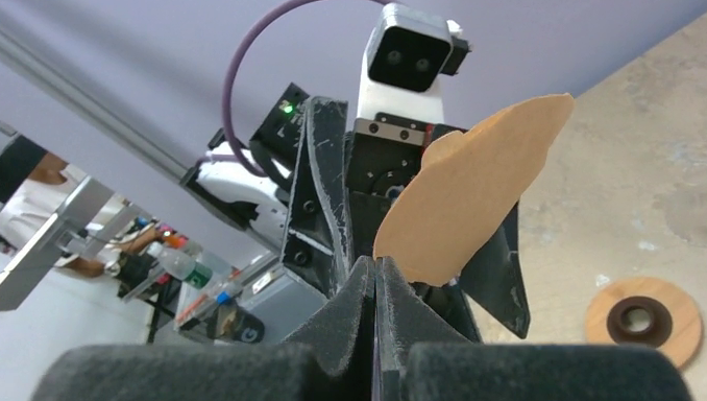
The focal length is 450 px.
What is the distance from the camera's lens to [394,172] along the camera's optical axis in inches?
11.11

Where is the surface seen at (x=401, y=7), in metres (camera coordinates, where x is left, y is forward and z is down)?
(-0.028, 0.261, -0.110)

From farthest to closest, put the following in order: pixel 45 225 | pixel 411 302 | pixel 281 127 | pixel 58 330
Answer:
pixel 58 330, pixel 45 225, pixel 281 127, pixel 411 302

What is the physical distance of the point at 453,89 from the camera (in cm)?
78.4

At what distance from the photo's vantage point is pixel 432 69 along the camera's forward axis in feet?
0.90

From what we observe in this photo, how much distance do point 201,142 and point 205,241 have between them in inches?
16.22

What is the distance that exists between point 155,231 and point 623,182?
4.436 feet

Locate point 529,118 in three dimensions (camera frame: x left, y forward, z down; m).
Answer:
(-0.063, 0.158, -0.029)

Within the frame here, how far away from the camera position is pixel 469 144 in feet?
0.49

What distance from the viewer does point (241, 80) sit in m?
0.74

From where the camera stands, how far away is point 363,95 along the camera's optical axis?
0.923 ft

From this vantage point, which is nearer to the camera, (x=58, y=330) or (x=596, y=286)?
(x=596, y=286)

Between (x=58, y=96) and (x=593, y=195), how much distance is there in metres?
0.80

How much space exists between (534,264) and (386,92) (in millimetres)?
460

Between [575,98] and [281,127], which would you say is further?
[575,98]

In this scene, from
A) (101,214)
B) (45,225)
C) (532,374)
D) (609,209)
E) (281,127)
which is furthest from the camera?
(101,214)

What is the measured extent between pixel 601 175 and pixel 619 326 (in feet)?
0.81

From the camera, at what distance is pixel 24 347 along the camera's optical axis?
242.5 centimetres

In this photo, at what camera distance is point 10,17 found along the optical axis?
0.65m

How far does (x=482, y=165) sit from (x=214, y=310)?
3.746ft

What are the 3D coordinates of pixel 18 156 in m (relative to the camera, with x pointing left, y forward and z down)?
(0.723, 1.018, -0.095)

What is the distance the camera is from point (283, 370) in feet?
0.11

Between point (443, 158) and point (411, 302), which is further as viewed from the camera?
point (443, 158)
